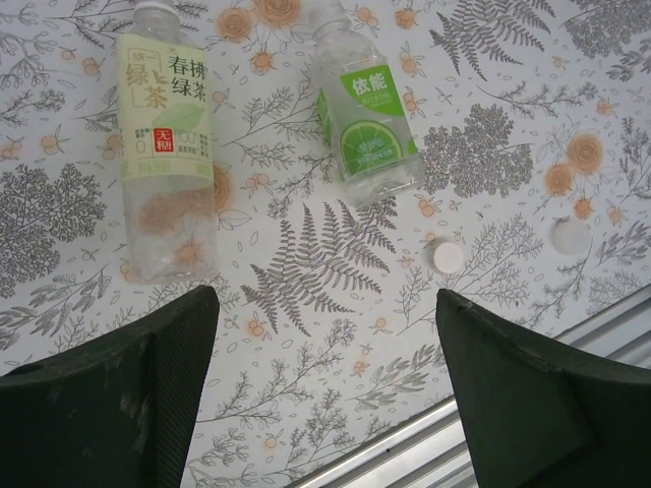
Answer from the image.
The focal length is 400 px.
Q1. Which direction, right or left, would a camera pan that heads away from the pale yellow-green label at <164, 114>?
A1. right

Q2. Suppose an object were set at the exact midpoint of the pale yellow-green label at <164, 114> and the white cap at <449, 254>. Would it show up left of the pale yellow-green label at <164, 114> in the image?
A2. no

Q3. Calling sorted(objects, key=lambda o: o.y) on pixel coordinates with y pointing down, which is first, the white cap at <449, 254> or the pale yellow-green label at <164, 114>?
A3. the pale yellow-green label

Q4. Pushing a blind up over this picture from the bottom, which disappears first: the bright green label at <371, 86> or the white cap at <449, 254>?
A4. the white cap

